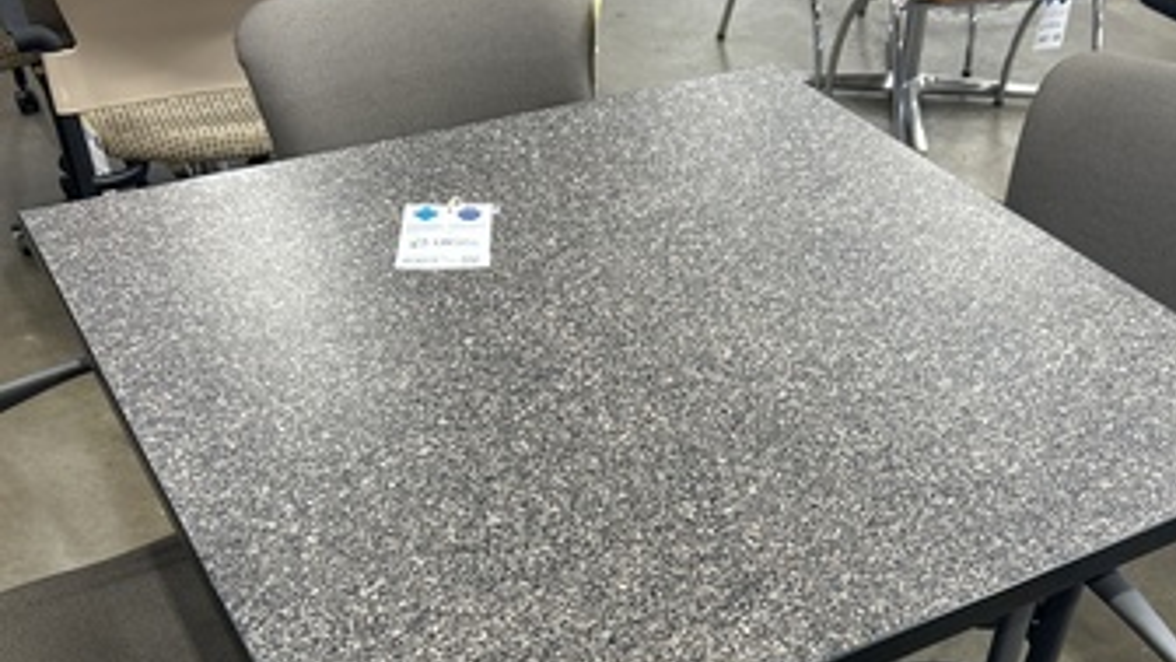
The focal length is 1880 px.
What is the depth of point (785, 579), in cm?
155.4
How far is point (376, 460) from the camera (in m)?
1.65
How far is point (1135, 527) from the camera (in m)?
1.60
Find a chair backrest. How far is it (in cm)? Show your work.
Position in the image: (414, 54)
Edges: (250, 75), (593, 29)
Size in pixels = sqrt((593 - 250)**2 + (75 - 29)**2) = 346 px
Actual size ~ 42.2 cm
Depth = focal length * actual size / size in pixels = 1880 * 42.2 / 346 = 229.3 cm
